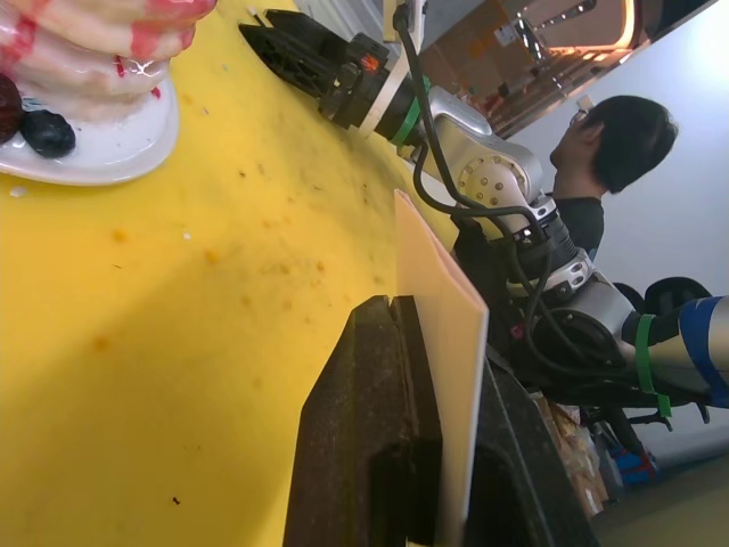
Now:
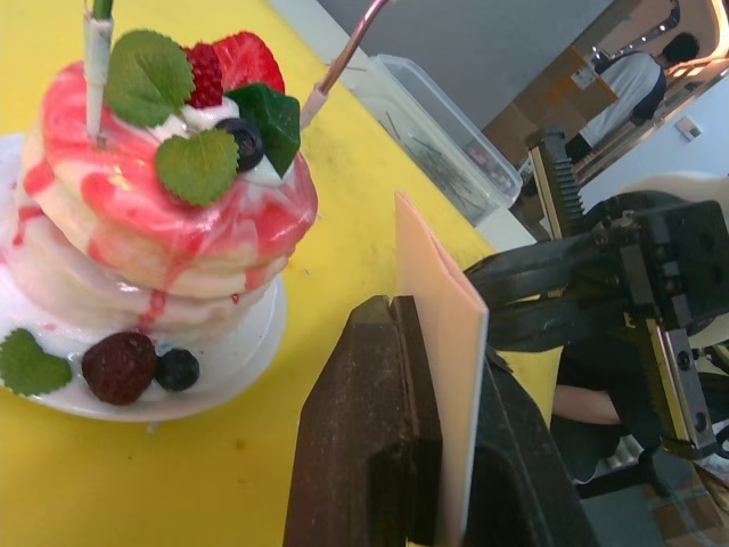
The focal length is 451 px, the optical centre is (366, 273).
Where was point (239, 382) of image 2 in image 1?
[122, 171]
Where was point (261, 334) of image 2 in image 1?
[150, 138]
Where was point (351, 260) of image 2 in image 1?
[255, 117]
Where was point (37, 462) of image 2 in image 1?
out of view
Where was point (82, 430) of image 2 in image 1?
out of view
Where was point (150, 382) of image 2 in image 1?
[15, 133]
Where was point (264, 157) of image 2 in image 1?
out of view
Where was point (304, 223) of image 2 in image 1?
[205, 5]
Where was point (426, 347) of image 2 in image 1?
on the gripper
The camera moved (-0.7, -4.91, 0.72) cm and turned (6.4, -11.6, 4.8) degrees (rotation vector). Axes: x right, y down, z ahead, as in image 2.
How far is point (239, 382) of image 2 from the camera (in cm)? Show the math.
Same point in image 1: (122, 171)
Lens distortion: small
Without the rotation = (122, 171) rotated by (-6.4, 11.6, -4.8) degrees = (228, 244)
Parallax in y = 244 − 382 = -138 px
Pixels from centre = 244 − 273 = -29 px
Depth = (focal length × move down − pixels from centre × move ahead) ÷ parallax = (451 × (-4.91) − (-29) × 0.72) ÷ (-138) = (-2214.41 − (-20.88)) ÷ (-138) = -2193.53 ÷ (-138) = 15.9 cm
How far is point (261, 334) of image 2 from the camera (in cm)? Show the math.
Same point in image 1: (150, 138)
Lens distortion: small
Without the rotation = (150, 138) rotated by (-6.4, 11.6, -4.8) degrees = (250, 212)
Parallax in y = 212 − 334 = -122 px
Pixels from centre = 212 − 273 = -61 px
Depth = (focal length × move down − pixels from centre × move ahead) ÷ parallax = (451 × (-4.91) − (-61) × 0.72) ÷ (-122) = (-2214.41 − (-43.92)) ÷ (-122) = -2170.49 ÷ (-122) = 17.8 cm
